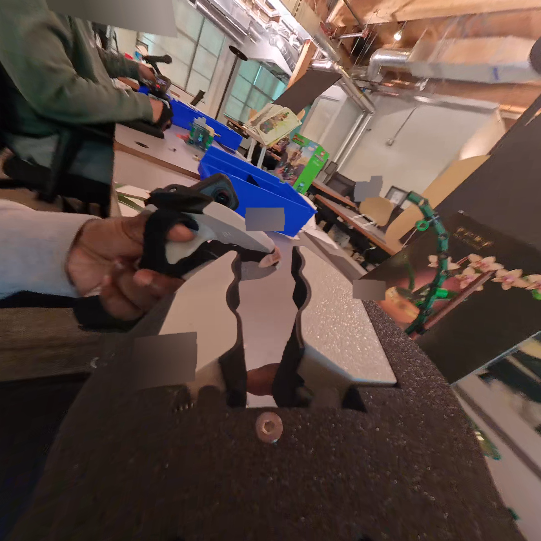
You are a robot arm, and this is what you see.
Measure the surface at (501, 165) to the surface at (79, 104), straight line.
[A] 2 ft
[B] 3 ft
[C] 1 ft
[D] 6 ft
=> B
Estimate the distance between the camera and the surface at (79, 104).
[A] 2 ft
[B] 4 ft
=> A
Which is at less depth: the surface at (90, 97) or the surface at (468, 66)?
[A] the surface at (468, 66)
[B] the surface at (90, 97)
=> B
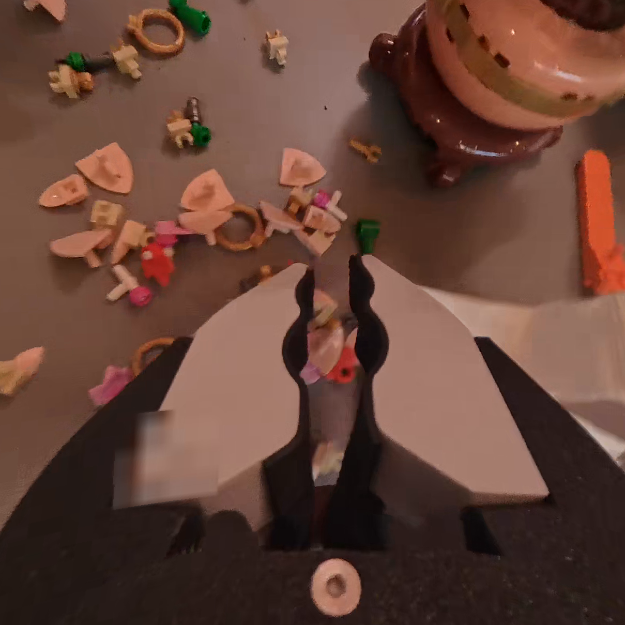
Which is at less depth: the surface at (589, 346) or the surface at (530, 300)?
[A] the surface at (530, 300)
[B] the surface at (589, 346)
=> B
